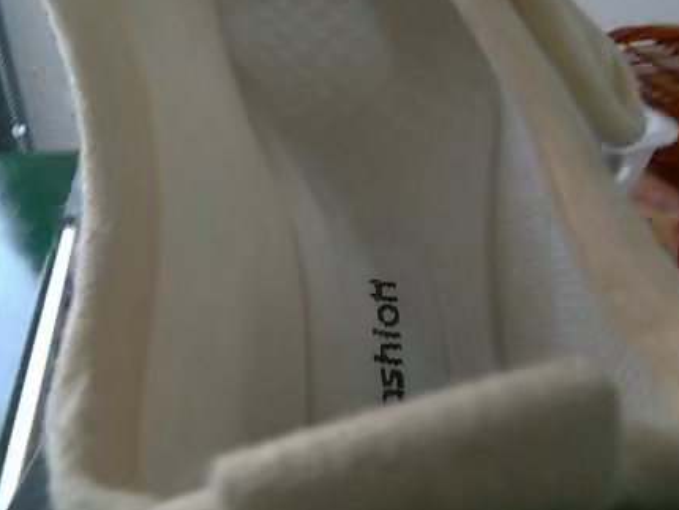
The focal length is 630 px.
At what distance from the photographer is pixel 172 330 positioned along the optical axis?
0.072 metres

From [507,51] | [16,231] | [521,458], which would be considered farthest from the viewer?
[16,231]

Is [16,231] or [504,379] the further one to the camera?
[16,231]

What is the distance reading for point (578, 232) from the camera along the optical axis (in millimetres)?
69

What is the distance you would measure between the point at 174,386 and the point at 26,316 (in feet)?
0.657

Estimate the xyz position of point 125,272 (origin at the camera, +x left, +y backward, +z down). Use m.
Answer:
(0.024, -0.070, 0.002)

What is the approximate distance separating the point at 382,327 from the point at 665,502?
62mm

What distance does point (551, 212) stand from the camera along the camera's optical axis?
0.250 feet

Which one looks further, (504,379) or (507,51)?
(507,51)

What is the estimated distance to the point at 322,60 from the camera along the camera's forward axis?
124 mm

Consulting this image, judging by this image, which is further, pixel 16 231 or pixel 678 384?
pixel 16 231

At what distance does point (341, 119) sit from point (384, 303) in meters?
0.038

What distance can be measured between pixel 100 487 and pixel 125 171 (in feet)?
0.110

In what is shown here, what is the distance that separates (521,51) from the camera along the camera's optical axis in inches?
3.07

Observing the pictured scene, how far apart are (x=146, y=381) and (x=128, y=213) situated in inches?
0.74

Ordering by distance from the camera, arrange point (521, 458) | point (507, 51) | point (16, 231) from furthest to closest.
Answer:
point (16, 231) → point (507, 51) → point (521, 458)

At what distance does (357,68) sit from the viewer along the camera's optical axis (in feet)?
0.405

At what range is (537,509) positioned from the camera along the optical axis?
0.054m

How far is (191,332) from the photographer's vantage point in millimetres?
75

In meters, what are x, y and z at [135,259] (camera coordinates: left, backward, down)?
(0.023, -0.070, 0.000)

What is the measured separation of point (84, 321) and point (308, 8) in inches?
3.21

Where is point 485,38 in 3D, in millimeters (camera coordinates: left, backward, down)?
(-19, -81, -28)

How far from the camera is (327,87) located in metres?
0.126
